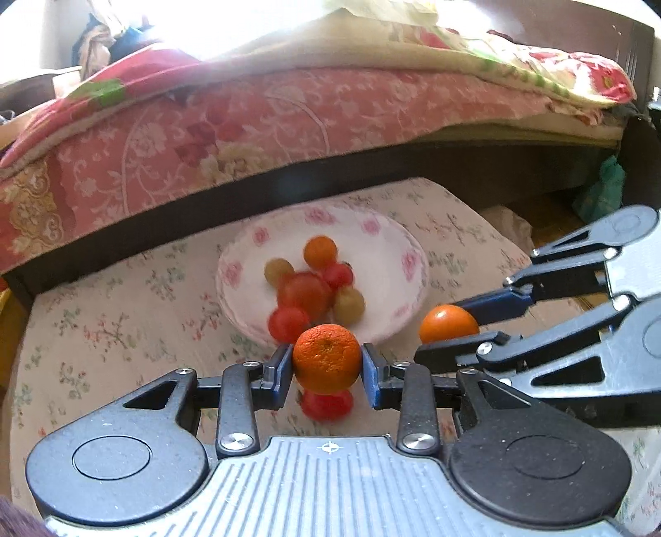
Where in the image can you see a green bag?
(599, 190)

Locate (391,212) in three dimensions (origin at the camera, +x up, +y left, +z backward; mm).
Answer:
(81, -76, -368)

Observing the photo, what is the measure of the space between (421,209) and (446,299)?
147 mm

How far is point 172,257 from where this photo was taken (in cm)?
31.8

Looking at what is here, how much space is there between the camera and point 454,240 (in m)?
0.332

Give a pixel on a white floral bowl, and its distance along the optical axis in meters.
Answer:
[393, 264], 0.287 meters

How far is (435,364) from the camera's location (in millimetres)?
149

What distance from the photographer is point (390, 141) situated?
380 mm

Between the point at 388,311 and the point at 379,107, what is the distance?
0.886ft

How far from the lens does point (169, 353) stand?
9.18 inches

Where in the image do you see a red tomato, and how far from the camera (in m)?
[327,406], 0.186 m

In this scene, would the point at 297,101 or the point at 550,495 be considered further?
the point at 297,101

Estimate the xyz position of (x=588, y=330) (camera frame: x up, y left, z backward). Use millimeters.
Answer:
(-19, -94, -82)

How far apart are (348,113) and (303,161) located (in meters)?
0.086

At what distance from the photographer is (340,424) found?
0.647 feet

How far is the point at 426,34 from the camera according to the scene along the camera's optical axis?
1.847ft

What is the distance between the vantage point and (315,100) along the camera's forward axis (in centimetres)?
32.6

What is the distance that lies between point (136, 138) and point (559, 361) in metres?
0.389

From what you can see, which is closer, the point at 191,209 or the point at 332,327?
the point at 332,327
